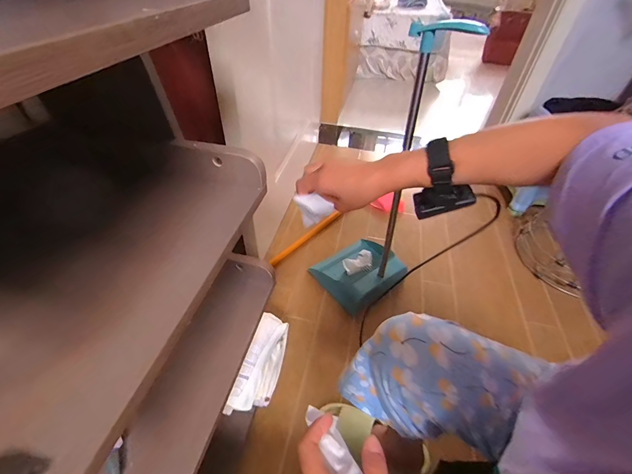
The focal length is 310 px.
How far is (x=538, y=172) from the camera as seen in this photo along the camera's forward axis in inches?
12.16

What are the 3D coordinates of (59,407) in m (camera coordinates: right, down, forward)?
(-0.204, 0.135, 0.244)

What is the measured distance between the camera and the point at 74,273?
0.34 meters

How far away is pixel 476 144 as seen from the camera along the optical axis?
0.33 m

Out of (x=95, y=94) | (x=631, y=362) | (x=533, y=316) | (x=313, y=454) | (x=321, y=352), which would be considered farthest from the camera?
(x=533, y=316)

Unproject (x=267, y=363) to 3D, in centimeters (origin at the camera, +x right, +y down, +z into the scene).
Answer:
(-10.1, 26.7, 64.7)

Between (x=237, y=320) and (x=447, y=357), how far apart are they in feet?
1.20

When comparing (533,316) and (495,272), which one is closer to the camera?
(533,316)

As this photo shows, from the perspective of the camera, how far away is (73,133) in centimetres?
46.3

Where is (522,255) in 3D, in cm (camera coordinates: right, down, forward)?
(70.5, 6.2, 104.9)

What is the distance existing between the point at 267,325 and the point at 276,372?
115mm

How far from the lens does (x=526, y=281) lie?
987 mm

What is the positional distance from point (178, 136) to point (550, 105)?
1241mm

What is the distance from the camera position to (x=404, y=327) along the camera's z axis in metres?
0.37

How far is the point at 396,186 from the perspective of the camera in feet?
1.24

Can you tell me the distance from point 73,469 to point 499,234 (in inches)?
48.19

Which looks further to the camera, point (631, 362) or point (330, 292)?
point (330, 292)

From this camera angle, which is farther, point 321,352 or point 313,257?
point 313,257

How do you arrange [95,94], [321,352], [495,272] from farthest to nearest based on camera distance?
[495,272] > [321,352] > [95,94]

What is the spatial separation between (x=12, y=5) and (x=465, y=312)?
1064 mm

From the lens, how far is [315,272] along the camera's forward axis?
0.95 meters

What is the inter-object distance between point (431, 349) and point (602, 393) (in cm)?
15.2

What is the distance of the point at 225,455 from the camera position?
24.51 inches
